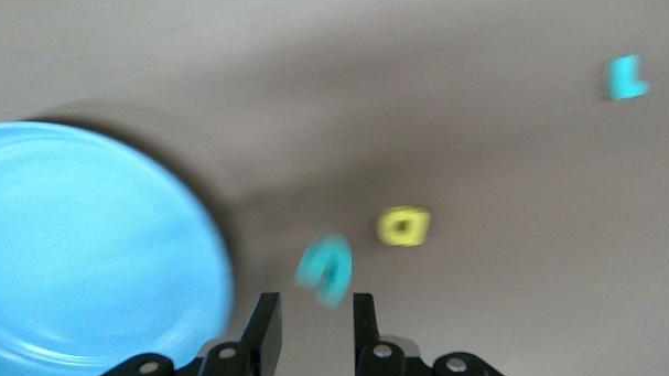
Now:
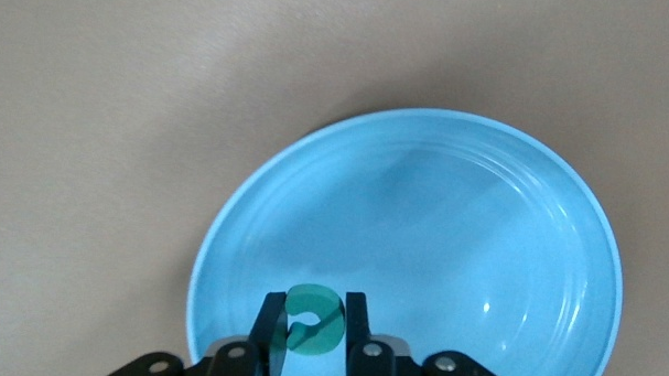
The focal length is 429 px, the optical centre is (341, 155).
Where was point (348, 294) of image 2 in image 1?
on the gripper
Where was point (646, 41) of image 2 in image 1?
[310, 146]
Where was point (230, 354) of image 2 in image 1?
on the gripper
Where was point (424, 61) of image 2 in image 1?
[137, 98]
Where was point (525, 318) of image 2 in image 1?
[166, 306]
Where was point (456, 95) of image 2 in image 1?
[156, 131]
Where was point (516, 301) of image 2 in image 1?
[162, 292]
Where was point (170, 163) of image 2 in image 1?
out of view
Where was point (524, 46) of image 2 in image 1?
[216, 116]
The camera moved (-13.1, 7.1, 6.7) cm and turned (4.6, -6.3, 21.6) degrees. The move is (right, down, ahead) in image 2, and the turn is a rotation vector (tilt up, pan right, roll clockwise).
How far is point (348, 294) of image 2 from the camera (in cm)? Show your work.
Match in image 1: it moves with the camera, so can't triangulate
Estimated depth ≈ 15.5 cm
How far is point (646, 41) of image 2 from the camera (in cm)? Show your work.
Match in image 1: (310, 146)
Lens distortion: small
Without the rotation = (310, 146) rotated by (-4.6, 6.3, -21.6) degrees = (361, 183)
Parallax in x = 361 - 646 = -285 px
Pixels from centre = 361 - 341 = 20 px
Depth = (focal length · move right - pixels from centre · move ahead) / parallax = (429 · (-13.1) - 20 · 6.7) / (-285) = (-5619.9 - 134) / (-285) = -5753.9 / (-285) = 20.2 cm
